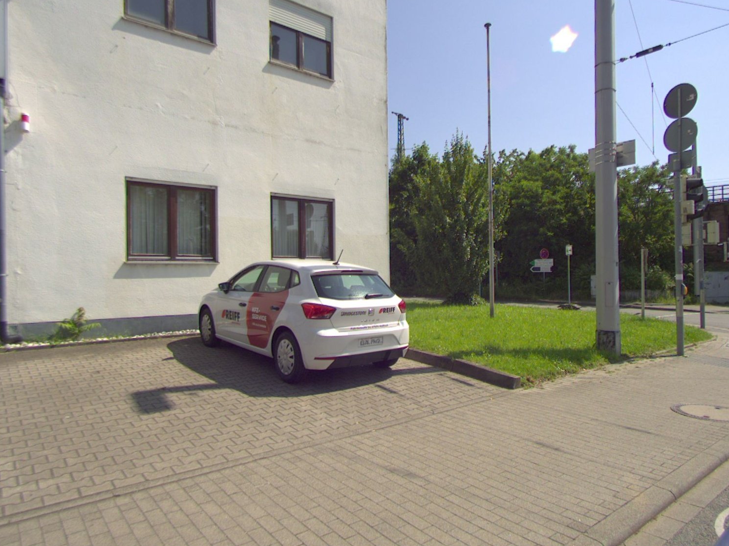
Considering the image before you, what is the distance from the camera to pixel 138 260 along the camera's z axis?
29.1 ft

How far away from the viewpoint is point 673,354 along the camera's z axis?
8.45 m

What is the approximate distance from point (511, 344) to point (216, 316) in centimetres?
469

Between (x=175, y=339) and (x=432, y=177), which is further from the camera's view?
(x=432, y=177)

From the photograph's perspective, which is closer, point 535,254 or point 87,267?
point 87,267

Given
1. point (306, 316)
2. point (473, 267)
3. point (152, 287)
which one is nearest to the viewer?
point (306, 316)

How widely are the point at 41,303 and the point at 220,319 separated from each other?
119 inches

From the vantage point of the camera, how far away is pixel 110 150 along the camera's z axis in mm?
8566

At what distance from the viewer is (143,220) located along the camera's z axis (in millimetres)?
9252

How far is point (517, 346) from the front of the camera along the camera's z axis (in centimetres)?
772

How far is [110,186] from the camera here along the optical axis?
8.54 meters

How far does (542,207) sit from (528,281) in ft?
15.8

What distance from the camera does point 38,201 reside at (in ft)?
25.8

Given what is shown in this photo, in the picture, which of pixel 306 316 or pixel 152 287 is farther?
pixel 152 287

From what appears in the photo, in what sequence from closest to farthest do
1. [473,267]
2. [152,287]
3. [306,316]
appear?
[306,316] → [152,287] → [473,267]

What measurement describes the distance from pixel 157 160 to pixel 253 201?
2018 mm

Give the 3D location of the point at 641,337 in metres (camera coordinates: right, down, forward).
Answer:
(5.32, 1.19, 9.26)

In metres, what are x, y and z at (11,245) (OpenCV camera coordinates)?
(-5.50, -0.41, 7.61)

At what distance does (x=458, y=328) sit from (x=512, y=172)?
2895 cm

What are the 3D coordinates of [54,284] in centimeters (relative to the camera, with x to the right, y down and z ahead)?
(-507, 17, 800)

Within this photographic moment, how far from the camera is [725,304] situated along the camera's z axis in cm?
2508

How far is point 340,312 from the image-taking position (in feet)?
18.8

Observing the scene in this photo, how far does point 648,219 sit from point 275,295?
27.9 meters
